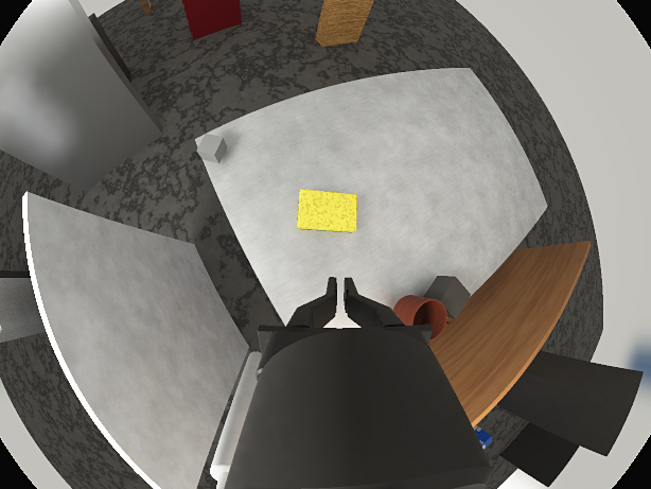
Question: Please identify which of the spot at pixel (456, 348) and the sponge seen at (327, 211) is nearest the camera.
Options: the sponge seen at (327, 211) | the spot at pixel (456, 348)
Answer: the sponge seen at (327, 211)

Question: How far is it from the mug seen at (424, 313) over to the cube seen at (449, 294)?
Options: 0.794 m | 0.077 m | 0.168 m | 0.365 m
Answer: 0.077 m

Question: The spot at pixel (356, 133) and the spot at pixel (482, 150): which one is nearer to the camera?
Options: the spot at pixel (356, 133) | the spot at pixel (482, 150)
Answer: the spot at pixel (356, 133)

Question: Distance between the sponge seen at (327, 211) and the spot at pixel (482, 150) please
Options: 4.950 m | 0.536 m | 1.124 m | 2.359 m
Answer: 0.536 m

